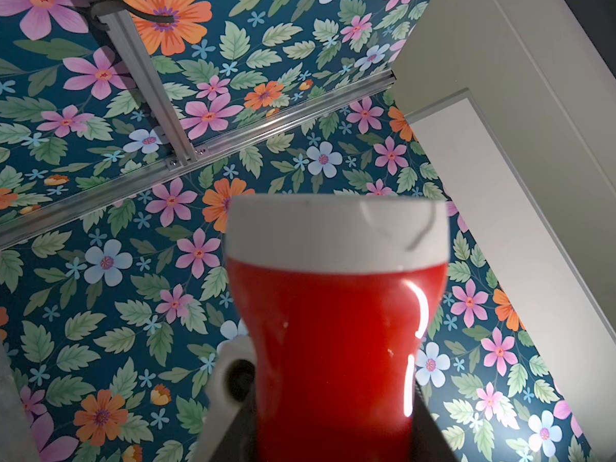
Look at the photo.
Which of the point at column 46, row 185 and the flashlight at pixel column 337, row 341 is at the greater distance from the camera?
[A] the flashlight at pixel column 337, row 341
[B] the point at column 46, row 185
B
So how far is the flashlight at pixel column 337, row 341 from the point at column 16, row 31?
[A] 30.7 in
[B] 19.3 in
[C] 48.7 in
B
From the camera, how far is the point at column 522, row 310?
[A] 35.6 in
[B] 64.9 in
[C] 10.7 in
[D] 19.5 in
A
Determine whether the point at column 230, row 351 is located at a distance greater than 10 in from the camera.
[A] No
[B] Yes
A
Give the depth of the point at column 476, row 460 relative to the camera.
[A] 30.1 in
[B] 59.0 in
A
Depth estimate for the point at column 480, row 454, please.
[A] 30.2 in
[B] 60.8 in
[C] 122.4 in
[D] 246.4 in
A
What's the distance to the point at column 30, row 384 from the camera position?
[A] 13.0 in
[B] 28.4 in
B
